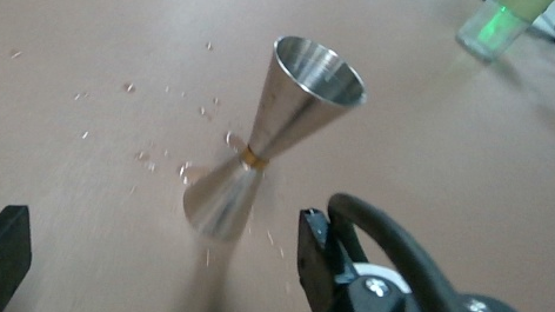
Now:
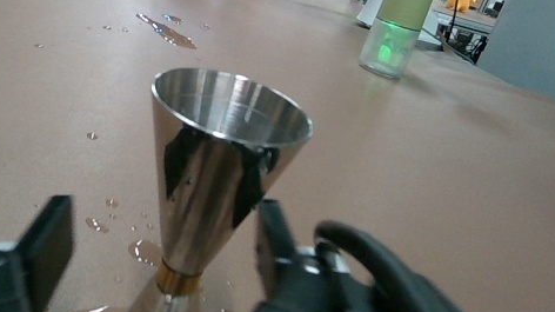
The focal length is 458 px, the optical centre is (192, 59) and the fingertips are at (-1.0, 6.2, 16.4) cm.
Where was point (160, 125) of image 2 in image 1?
[271, 70]
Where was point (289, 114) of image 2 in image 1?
[354, 85]
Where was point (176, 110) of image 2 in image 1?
[283, 62]
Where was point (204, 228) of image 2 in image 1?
[279, 136]
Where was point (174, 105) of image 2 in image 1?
[283, 58]
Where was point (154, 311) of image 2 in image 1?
[234, 173]
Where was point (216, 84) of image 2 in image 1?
[315, 52]
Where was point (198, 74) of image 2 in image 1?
[304, 42]
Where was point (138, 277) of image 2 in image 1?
[225, 153]
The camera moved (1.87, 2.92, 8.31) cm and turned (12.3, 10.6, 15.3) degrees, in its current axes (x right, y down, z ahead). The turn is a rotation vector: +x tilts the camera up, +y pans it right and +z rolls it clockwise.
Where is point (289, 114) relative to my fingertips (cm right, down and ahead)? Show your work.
Same point in image 1: (354, 85)
Lens distortion: small
With the camera's turn undone = (354, 85) rotated by (-12.3, -10.6, -15.3) degrees = (281, 149)
Disparity in y = 149 − 114 = 35 px
Pixels from centre = 149 − 59 = 90 px
Depth = (focal length × move down − pixels from centre × move ahead) / disparity = (458 × 2.92 − 90 × 8.31) / 35 = (1337.36 − 747.9) / 35 = 589.46 / 35 = 16.8 cm
Right of the camera = (x − centre x) × depth / focal length = (289 − 192) × 16.8 / 458 = 3.6 cm
Down from the camera = (y − centre y) × depth / focal length = (114 − 59) × 16.8 / 458 = 2.0 cm
From the fingertips = (right, down, depth) − fingertips = (3.6, 2.0, 16.8) − (-1.0, 6.2, 16.4) = (4.6, -4.2, 0.4) cm
If I closed now, would that point be between the fingertips? no
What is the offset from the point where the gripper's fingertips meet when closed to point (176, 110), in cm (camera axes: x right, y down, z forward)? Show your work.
Same point in image 1: (283, 62)
Lens distortion: small
With the camera's turn undone = (283, 62) rotated by (-12.3, -10.6, -15.3) degrees = (209, 147)
Disparity in y = 147 − 110 = 37 px
Pixels from centre = 147 − 59 = 88 px
Depth = (focal length × move down − pixels from centre × move ahead) / disparity = (458 × 2.92 − 88 × 8.31) / 37 = (1337.36 − 731.28) / 37 = 606.08 / 37 = 16.4 cm
Right of the camera = (x − centre x) × depth / focal length = (176 − 192) × 16.4 / 458 = -0.6 cm
Down from the camera = (y − centre y) × depth / focal length = (110 − 59) × 16.4 / 458 = 1.8 cm
From the fingertips = (right, down, depth) − fingertips = (-0.6, 1.8, 16.4) − (-1.0, 6.2, 16.4) = (0.4, -4.4, 0.0) cm
If I closed now, would that point be between the fingertips? no
